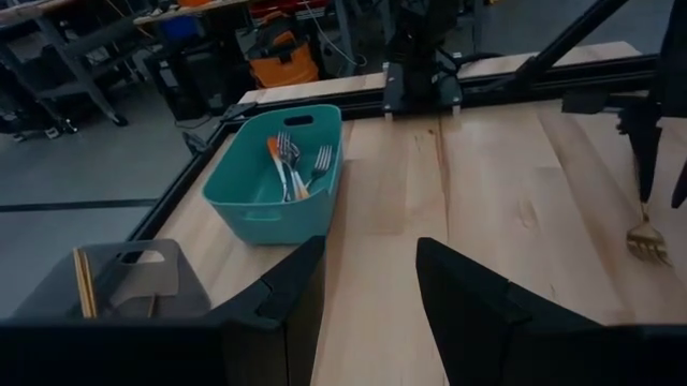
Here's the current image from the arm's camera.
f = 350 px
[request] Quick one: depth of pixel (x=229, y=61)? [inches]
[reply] About 109.4 inches.
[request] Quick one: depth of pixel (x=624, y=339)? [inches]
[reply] About 1.5 inches.
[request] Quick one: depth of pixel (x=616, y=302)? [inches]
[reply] About 11.2 inches.
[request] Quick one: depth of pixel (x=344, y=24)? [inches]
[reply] About 110.9 inches.
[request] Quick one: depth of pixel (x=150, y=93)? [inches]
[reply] About 144.3 inches.
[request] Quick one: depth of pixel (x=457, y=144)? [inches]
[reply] About 19.3 inches.
